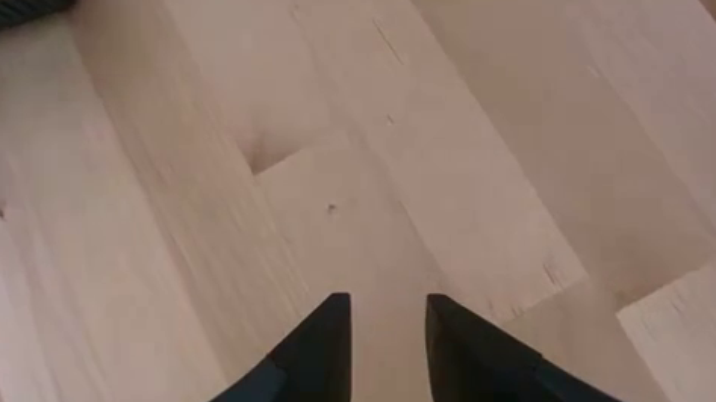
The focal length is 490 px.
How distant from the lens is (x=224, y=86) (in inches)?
8.56

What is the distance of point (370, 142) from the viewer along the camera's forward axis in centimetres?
20.4

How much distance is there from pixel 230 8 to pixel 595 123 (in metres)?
0.163

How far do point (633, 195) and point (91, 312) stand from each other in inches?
8.67

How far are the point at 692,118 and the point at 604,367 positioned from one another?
0.100 metres

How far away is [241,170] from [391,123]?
66 millimetres

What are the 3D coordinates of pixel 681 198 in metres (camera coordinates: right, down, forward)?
(0.120, -0.001, 0.183)

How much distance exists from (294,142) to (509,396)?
0.526 feet

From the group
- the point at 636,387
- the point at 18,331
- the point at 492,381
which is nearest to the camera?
the point at 492,381

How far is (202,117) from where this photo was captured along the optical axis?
0.708 ft

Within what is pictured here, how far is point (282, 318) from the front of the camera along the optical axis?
0.628ft

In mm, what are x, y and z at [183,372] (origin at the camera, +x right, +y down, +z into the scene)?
(-69, 68, 189)

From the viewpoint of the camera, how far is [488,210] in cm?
19.2

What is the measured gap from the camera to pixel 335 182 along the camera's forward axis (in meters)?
0.202

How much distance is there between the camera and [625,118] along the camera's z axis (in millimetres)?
192

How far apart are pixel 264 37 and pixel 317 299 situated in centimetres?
11.7

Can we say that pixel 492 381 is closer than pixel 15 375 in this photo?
Yes

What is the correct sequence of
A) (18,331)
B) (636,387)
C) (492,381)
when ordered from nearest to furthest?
(492,381)
(636,387)
(18,331)

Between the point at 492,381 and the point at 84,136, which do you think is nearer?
the point at 492,381

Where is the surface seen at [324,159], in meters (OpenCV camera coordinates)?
(-0.014, -0.017, 0.204)

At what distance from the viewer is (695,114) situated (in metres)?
0.189

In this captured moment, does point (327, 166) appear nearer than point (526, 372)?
No

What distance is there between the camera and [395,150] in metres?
0.202
